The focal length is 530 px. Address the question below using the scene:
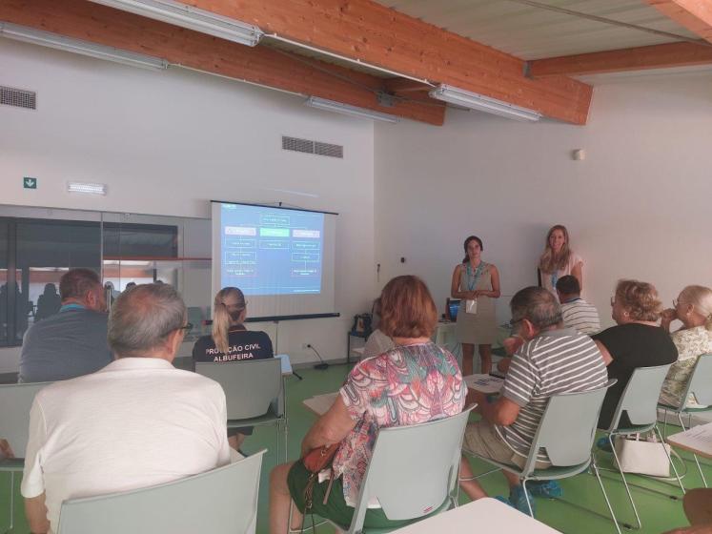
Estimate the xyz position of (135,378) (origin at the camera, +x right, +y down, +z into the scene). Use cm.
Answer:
(-56, 28, 136)

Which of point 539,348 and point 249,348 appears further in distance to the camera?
point 249,348

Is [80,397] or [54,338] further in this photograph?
[54,338]

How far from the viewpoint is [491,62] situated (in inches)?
180

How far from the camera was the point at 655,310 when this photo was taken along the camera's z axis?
9.57 feet

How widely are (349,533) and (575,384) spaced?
3.86 ft

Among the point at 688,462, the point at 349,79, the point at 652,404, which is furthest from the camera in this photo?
the point at 349,79

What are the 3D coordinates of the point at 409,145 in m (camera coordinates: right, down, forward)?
(0.70, -1.58, 6.95)

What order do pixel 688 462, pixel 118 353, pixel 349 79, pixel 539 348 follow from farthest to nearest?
pixel 349 79 → pixel 688 462 → pixel 539 348 → pixel 118 353

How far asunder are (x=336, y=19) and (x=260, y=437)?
3065 mm

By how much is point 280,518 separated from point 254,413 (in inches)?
37.6

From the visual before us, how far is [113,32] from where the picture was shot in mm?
4312

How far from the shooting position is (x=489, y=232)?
6.08 m

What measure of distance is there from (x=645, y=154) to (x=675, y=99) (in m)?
0.48

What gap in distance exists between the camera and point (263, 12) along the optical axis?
3.31 m

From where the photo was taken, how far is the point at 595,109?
16.7 ft

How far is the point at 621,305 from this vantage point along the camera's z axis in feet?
9.84

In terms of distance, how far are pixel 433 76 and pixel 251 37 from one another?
61.1 inches

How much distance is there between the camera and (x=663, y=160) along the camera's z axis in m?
4.60

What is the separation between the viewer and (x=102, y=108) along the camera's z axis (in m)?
5.32

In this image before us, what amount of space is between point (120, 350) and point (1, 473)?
2.64 meters

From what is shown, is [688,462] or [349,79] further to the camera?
[349,79]

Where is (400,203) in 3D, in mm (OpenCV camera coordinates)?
(594, -840, 7070)
